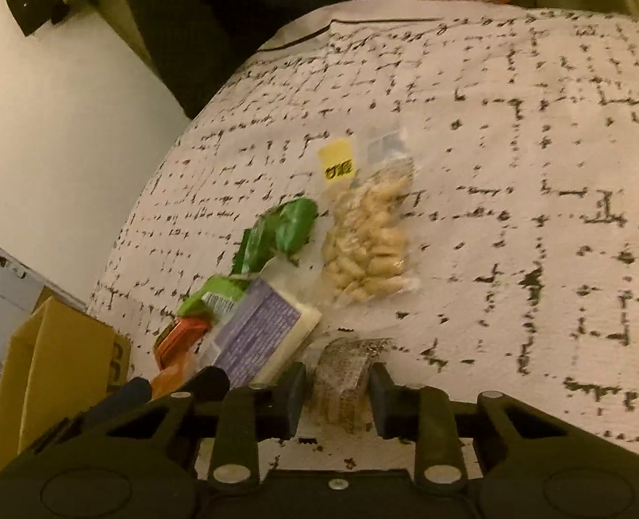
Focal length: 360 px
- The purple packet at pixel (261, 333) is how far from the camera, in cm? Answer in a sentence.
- The purple packet at pixel (261, 333) sits 18.9 centimetres from the camera.
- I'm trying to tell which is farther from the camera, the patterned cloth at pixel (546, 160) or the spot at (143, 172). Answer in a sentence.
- Of the two, the patterned cloth at pixel (546, 160) and the spot at (143, 172), the farther is the spot at (143, 172).
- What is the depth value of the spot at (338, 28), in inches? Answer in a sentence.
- The spot at (338, 28) appears at a camera distance of 14.9 inches.
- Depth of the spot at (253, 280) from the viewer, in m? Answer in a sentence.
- The distance between the lens and the spot at (253, 280) is 0.225 metres.
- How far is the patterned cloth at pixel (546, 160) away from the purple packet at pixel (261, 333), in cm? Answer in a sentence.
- The straight-line distance between the patterned cloth at pixel (546, 160) and the purple packet at pixel (261, 333) is 18.7 centimetres.
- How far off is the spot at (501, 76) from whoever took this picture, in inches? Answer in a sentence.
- The camera sees the spot at (501, 76) at a depth of 8.6 inches.
